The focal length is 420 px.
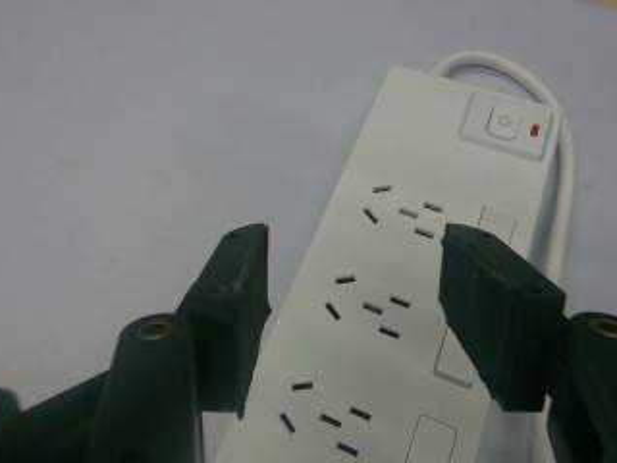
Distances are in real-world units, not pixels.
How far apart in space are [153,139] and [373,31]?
143 mm

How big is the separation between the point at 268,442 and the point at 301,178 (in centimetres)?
12.3

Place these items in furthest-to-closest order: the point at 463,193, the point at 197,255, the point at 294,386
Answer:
the point at 197,255, the point at 463,193, the point at 294,386

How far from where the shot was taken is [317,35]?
251 mm

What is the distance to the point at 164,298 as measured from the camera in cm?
19.9

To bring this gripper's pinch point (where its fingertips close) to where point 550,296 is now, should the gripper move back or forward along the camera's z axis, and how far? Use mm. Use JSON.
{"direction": "back", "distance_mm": 41}

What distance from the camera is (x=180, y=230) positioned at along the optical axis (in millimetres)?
211

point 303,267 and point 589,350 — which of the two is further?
point 303,267

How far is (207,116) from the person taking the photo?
0.774 feet

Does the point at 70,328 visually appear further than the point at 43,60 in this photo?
No

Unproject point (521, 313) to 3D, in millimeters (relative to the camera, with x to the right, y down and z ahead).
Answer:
(37, 14, 72)

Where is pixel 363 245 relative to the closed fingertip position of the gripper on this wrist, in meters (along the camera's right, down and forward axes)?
(0.012, -0.002, 0.061)

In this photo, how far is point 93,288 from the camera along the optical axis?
0.667 feet

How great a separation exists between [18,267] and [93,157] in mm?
68

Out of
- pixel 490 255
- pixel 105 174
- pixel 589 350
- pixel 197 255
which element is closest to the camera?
pixel 589 350

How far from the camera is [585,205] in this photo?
19.7 centimetres

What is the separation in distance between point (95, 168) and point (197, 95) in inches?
2.74

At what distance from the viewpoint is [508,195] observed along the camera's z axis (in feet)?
0.577

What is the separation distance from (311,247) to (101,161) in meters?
0.136

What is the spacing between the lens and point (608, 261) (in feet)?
0.613

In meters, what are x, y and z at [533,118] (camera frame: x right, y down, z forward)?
(0.102, -0.051, 0.187)

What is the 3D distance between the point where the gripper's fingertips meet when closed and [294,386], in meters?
0.068

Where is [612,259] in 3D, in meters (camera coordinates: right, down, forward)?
(0.139, 0.013, 0.187)

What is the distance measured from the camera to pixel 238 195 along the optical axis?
0.216 m

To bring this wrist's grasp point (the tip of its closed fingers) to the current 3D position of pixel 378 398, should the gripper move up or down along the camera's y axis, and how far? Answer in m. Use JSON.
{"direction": "down", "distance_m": 0.052}

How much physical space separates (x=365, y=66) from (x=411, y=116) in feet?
0.205

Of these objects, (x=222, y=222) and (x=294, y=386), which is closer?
(x=294, y=386)
